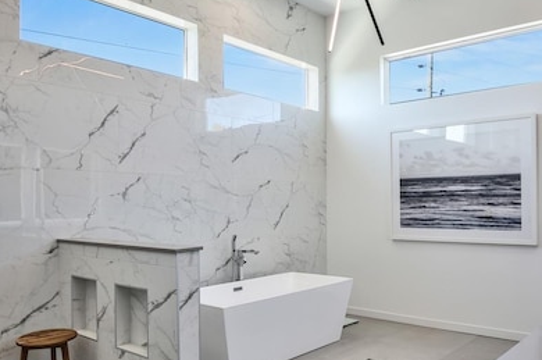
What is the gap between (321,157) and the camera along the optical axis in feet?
20.6

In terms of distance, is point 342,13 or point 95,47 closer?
point 95,47

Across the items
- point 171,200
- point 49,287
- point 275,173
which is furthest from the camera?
point 275,173

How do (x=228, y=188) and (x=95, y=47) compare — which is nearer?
(x=95, y=47)

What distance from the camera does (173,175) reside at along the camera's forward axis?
4.53 meters

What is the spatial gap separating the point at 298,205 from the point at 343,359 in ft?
6.87

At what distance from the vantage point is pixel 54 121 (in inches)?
148

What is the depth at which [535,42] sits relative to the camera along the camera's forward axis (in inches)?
190

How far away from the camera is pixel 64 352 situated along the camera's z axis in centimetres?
309

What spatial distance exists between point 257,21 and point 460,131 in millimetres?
2472

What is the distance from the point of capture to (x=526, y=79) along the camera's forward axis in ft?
15.8

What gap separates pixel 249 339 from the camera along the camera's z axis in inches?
153

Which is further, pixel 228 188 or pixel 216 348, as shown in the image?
pixel 228 188

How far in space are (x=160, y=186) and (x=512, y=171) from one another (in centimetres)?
338

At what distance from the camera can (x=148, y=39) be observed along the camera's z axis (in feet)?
14.9

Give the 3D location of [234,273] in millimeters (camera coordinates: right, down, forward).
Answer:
(-375, 961, 5072)

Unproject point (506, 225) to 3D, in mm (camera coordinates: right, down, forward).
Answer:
(2354, 460, 4818)

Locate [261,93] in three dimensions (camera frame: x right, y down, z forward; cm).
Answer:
(-9, -95, 561)

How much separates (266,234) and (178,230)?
121 centimetres

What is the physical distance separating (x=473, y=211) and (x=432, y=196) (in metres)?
0.47

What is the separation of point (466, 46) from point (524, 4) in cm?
67

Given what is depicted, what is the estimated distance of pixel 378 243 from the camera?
5806 millimetres

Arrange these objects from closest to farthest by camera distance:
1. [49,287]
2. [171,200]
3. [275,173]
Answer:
1. [49,287]
2. [171,200]
3. [275,173]
